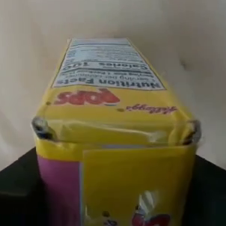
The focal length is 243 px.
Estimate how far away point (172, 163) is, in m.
0.058
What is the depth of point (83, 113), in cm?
6.0
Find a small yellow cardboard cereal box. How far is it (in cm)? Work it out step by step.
Pixel: (115, 124)
Edges: (36, 135), (200, 135)
Size in the image = 200 - 36 = 164 px
Real size: about 4.0 cm
Distance from the camera = focal length * real size / size in the image = 243 * 4.0 / 164 = 5.9 cm
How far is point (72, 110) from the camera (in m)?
0.061
